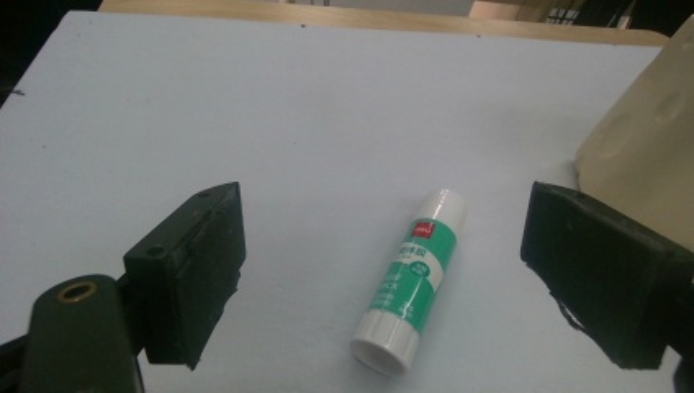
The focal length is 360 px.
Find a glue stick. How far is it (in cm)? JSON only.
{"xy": [383, 343], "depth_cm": 13.3}
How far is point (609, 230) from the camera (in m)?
0.075
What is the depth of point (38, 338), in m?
0.051
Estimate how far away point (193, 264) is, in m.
0.068
